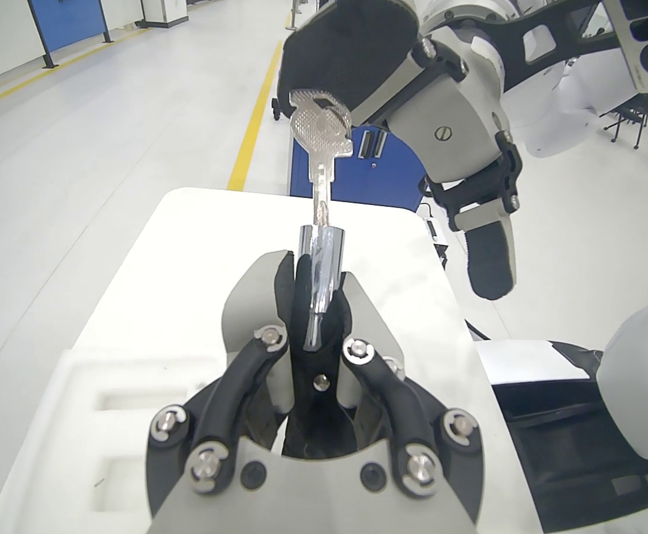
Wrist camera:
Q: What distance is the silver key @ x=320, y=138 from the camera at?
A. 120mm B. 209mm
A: A. 120mm
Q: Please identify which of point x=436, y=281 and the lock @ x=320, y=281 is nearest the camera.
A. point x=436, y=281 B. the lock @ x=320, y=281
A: B. the lock @ x=320, y=281
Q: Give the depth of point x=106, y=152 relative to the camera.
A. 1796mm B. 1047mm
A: A. 1796mm
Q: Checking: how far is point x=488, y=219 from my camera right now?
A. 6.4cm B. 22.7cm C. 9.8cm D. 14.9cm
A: D. 14.9cm
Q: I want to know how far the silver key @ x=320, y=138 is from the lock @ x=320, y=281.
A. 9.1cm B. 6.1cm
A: B. 6.1cm
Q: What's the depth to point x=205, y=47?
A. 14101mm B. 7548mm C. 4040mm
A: C. 4040mm
